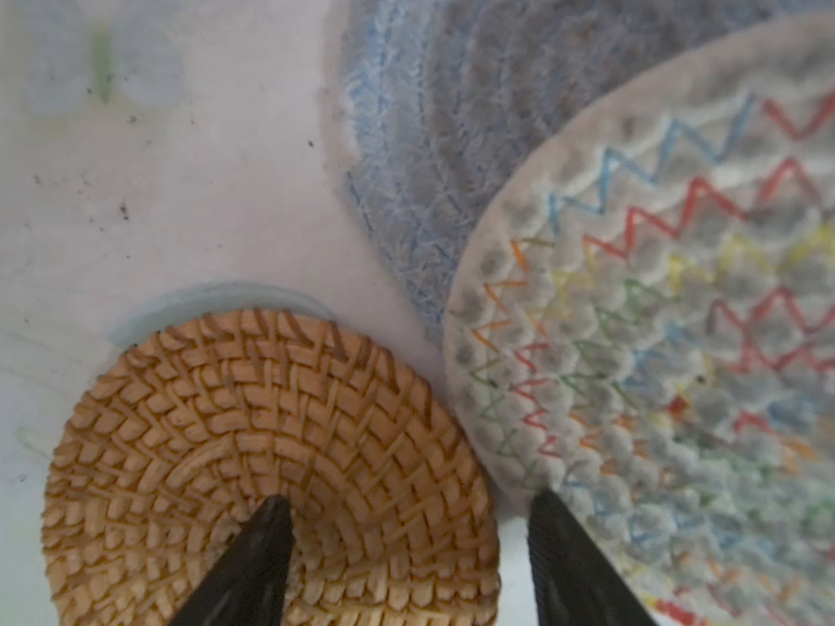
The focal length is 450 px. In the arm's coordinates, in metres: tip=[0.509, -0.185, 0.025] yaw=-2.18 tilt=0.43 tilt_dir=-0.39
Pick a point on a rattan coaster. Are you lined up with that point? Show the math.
Rattan coaster: pixel (252, 405)
Going straight down, the gripper lands at: (409, 521)
Error right in the picture ≈ -0.034 m
Error up in the picture ≈ 0.023 m
Picture right, in the arm's axes = (cos(yaw), sin(yaw)) = (cos(-2.18), sin(-2.18)) = (-0.572, -0.820)
Picture up, in the arm's axes = (-sin(yaw), cos(yaw)) = (0.820, -0.572)
Move = error right × picture right + error up × picture up = -0.034 × (-0.572, -0.820) + 0.023 × (0.820, -0.572) = (0.038, 0.015) m
Goal = tip + move = (0.509, -0.185) + (0.038, 0.015) = (0.547, -0.170) m
Distance to move = √(0.038² + 0.015²) = 0.041 m
Lined up (within 0.02 m)? 0.041 ≥ 0.02, so no
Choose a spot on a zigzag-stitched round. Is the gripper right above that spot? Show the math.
Zigzag-stitched round: pixel (757, 496)
Going straight down, the gripper lands at: (409, 521)
Error right in the picture ≈ 0.056 m
Error up in the picture ≈ 0.019 m
Picture right, in the arm's axes = (cos(yaw), sin(yaw)) = (cos(-2.18), sin(-2.18)) = (-0.572, -0.820)
Picture up, in the arm's axes = (-sin(yaw), cos(yaw)) = (0.820, -0.572)
Move = error right × picture right + error up × picture up = 0.056 × (-0.572, -0.820) + 0.019 × (0.820, -0.572) = (-0.016, -0.057) m
Goal = tip + move = (0.509, -0.185) + (-0.016, -0.057) = (0.493, -0.242) m
Distance to move = √((-0.016)² + (-0.057)²) = 0.059 m
Lined up (within 0.02 m)? 0.059 ≥ 0.02, so no
